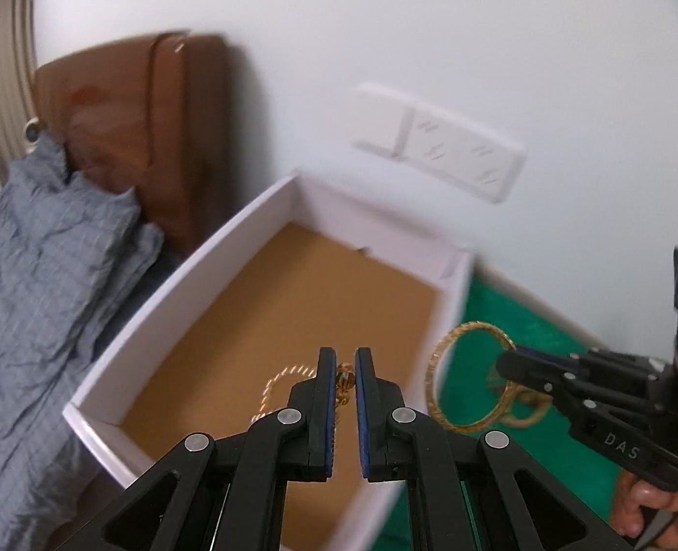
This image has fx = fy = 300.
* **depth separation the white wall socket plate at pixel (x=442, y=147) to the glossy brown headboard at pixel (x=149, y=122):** 63 millimetres.
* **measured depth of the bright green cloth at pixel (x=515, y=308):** 465 millimetres.
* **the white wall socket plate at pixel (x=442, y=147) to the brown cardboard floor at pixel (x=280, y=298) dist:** 319 millimetres.
